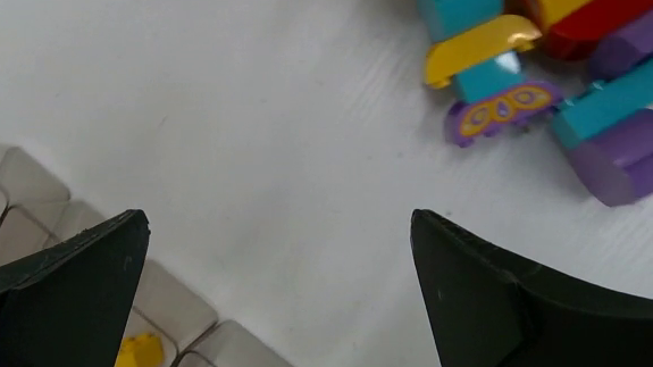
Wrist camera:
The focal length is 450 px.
- How deep is the purple lego seen at (626, 46) relative to the fingertips, in the gripper's pointing direction?
(1) 3 centimeters
(2) 5 centimeters
(3) 9 centimeters
- (3) 9 centimeters
- How far to the left or right of where the gripper is pointing is the purple lego seen at (626, 46)?
(1) right 16 centimeters
(2) left 16 centimeters
- (1) right 16 centimeters
